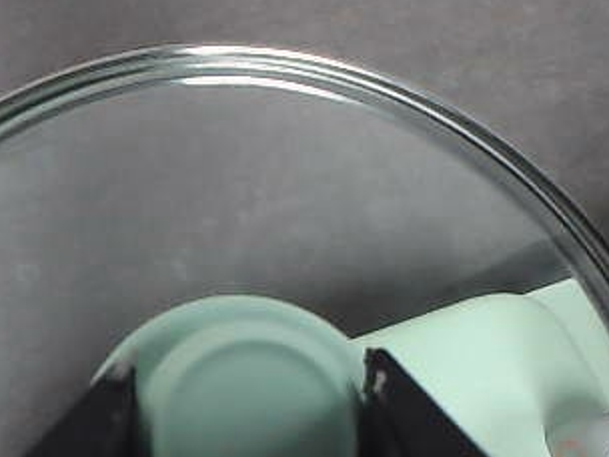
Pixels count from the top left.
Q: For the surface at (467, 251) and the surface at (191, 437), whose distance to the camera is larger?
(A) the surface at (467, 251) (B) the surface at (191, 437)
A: (A) the surface at (467, 251)
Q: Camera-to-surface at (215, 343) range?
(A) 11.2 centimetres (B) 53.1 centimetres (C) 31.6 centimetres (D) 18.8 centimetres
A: (A) 11.2 centimetres
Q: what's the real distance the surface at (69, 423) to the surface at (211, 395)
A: 1.7 centimetres
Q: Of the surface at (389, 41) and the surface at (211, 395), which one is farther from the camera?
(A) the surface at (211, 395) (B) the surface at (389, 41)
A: (B) the surface at (389, 41)
